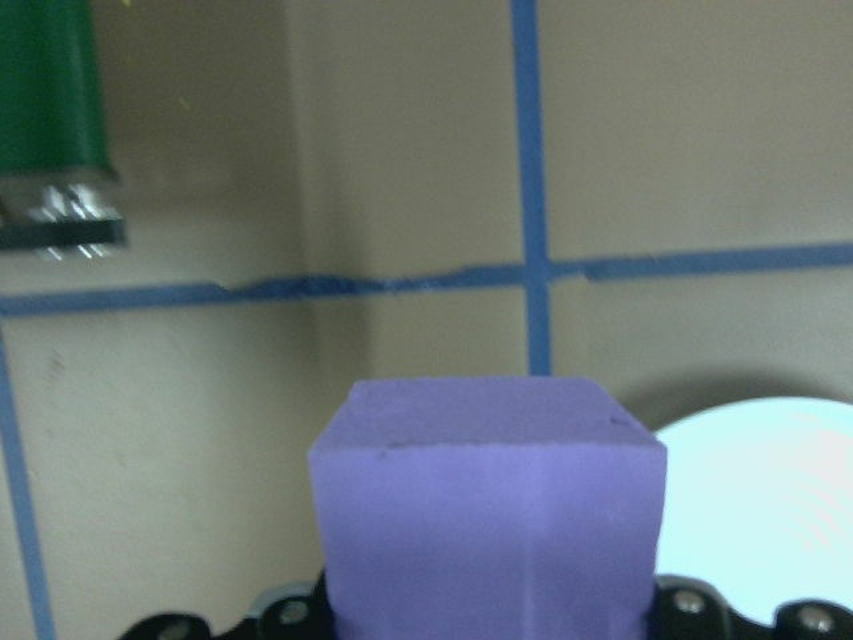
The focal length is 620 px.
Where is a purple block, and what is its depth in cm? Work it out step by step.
Pixel: (489, 507)
Edge pixels: (316, 508), (661, 508)
Size in the image = 661 − 316 = 345 px
Physical size ≈ 6.0 cm
Depth = focal length × physical size ÷ size in the image = 620 × 6.0 ÷ 345 = 10.8 cm
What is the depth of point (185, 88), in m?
0.25
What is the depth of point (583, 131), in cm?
24.8
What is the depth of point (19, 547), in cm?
29.6
